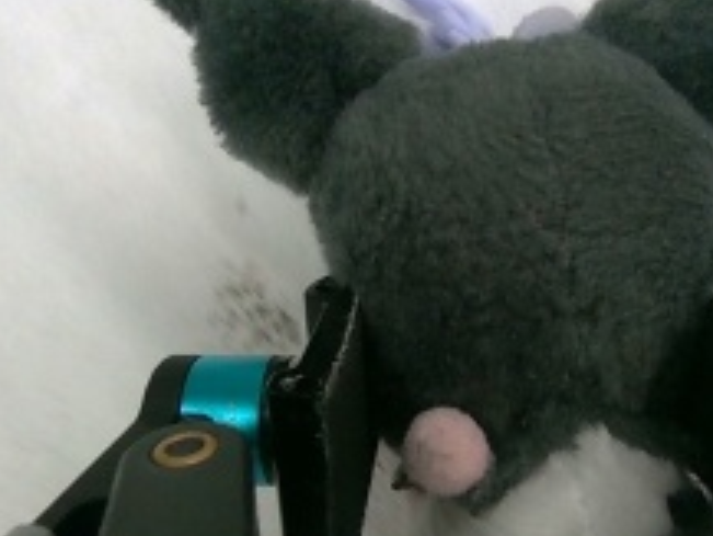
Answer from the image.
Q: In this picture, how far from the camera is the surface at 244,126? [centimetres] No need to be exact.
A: 9 centimetres
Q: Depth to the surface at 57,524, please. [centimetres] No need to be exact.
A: 7 centimetres
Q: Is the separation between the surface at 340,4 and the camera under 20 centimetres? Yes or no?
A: yes
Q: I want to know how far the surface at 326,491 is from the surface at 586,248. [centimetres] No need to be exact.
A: 4 centimetres
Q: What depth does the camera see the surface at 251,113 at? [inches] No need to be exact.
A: 4 inches
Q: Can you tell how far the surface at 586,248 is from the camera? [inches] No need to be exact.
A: 3 inches
